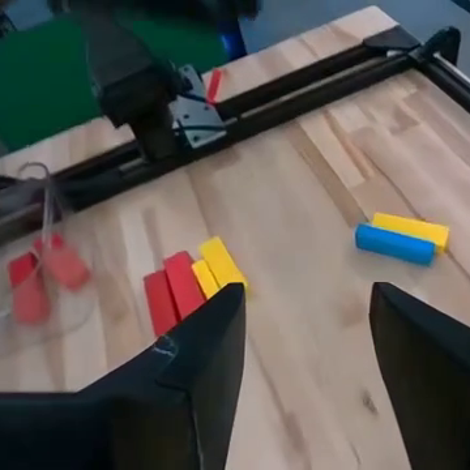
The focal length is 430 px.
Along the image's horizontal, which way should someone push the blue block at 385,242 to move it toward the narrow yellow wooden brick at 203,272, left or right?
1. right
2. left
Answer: 2
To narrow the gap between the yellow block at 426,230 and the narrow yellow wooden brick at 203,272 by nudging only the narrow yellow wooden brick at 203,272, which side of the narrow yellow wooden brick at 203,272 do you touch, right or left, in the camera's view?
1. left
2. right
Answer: 1
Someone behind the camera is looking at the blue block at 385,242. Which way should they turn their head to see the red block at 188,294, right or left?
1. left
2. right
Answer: 1
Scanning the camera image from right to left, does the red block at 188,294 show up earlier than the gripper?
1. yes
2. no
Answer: 2
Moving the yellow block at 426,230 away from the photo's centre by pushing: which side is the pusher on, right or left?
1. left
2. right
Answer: 1
